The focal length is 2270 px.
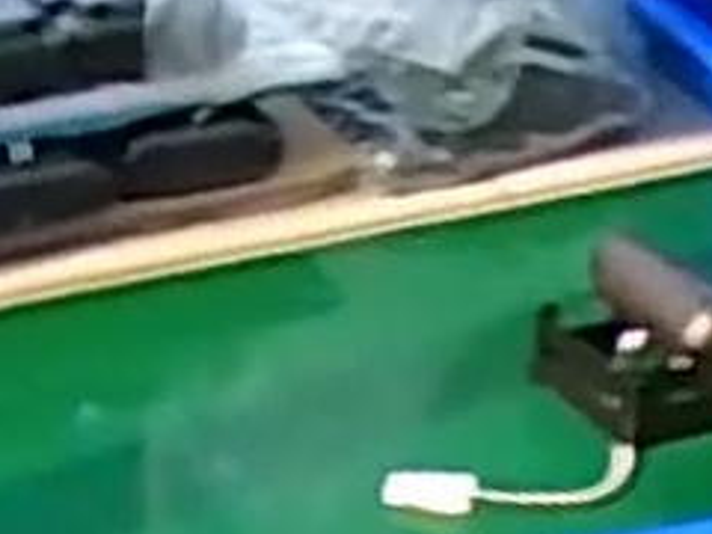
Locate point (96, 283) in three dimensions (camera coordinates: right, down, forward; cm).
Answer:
(-10.2, 0.6, 89.1)

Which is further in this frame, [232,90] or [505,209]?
[505,209]

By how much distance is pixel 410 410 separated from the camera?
3.247 feet

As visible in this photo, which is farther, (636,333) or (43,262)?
(43,262)

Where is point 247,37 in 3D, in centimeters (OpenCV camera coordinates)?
(-4.2, -8.9, 87.7)

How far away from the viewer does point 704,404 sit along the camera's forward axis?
76.7 cm

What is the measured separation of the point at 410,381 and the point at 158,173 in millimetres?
171

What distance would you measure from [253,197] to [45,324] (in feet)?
0.318

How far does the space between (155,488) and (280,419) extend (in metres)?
0.070

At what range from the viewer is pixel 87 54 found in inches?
33.35

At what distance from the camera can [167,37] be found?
0.860m

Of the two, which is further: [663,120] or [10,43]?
[663,120]

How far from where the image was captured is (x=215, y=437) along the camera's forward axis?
3.115 feet

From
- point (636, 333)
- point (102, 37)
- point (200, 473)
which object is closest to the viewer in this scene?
point (636, 333)

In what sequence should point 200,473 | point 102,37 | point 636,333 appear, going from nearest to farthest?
point 636,333 → point 102,37 → point 200,473

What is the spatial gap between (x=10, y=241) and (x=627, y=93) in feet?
0.856

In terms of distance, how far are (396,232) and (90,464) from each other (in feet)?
0.544

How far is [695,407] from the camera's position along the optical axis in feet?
2.515

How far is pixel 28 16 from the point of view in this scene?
2.746 ft

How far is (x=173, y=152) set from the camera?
34.52 inches

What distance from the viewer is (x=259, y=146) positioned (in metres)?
0.886

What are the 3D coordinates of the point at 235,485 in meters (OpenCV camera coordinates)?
(-0.051, 0.092, 0.956)

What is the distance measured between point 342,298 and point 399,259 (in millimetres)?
30
